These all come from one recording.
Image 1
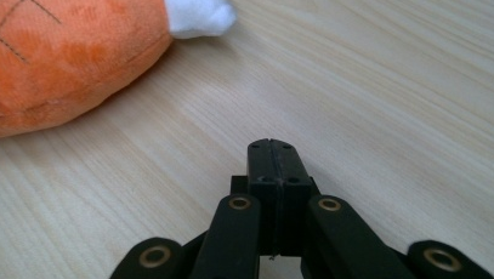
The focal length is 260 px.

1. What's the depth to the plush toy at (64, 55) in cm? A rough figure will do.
11 centimeters
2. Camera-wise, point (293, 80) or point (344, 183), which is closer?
Point (344, 183)
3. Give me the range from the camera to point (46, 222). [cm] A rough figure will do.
12 centimeters
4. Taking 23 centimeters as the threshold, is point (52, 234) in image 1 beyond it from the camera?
No
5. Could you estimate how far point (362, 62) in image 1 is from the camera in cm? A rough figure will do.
15 centimeters
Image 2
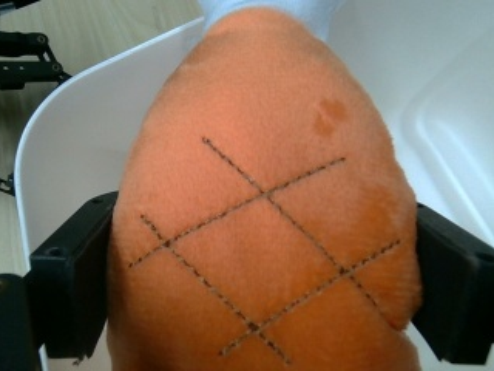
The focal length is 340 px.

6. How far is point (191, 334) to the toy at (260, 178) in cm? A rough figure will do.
3 centimeters
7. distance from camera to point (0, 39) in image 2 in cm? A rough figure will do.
22 centimeters
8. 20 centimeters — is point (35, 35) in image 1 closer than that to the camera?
Yes
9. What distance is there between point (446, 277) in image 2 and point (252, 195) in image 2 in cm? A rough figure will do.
4 centimeters
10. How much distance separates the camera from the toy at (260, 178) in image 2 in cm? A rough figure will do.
6 centimeters
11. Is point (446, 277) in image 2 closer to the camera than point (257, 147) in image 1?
Yes
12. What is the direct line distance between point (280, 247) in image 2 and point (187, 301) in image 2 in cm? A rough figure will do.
2 centimeters
